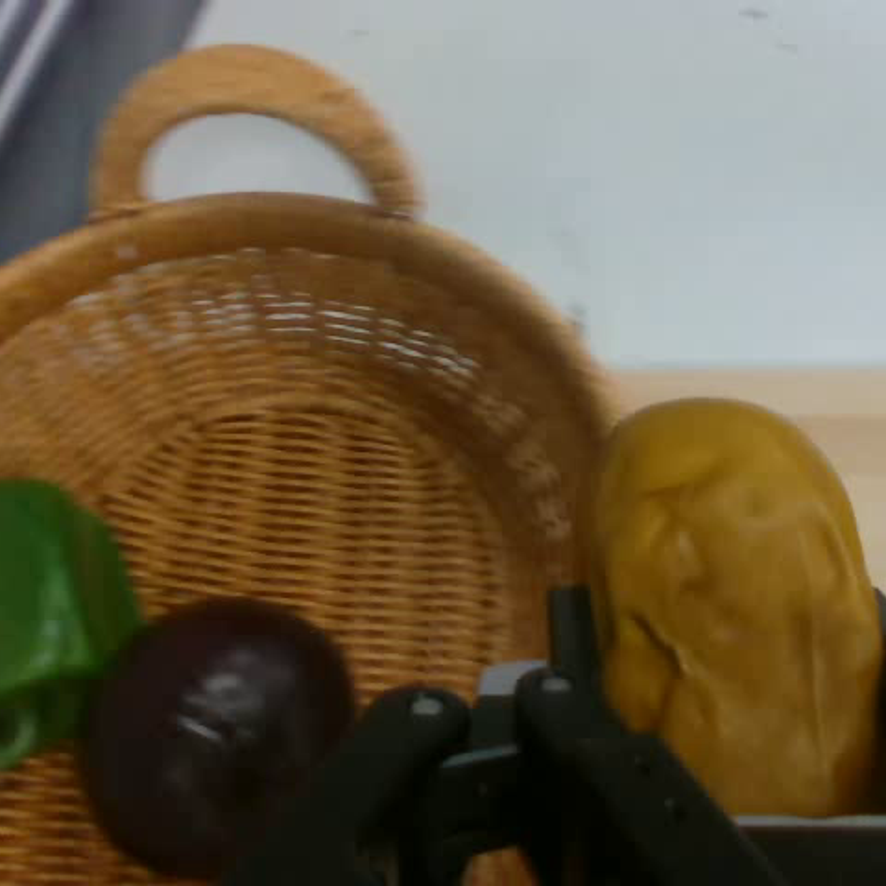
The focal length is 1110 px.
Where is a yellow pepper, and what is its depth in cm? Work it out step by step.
Position in the image: (741, 602)
Edge pixels: (602, 622), (874, 597)
Apparent size = sqrt((874 - 602)**2 + (622 - 597)**2) = 273 px
Actual size ~ 3.8 cm
Depth = focal length * actual size / apparent size = 1110 * 3.8 / 273 = 15.5 cm
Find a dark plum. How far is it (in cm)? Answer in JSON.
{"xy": [209, 728], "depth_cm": 30.8}
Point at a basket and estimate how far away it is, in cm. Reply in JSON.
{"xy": [311, 423], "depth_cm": 41.9}
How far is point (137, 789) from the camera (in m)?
0.305
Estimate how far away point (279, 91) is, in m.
0.340
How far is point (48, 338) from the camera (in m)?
0.391
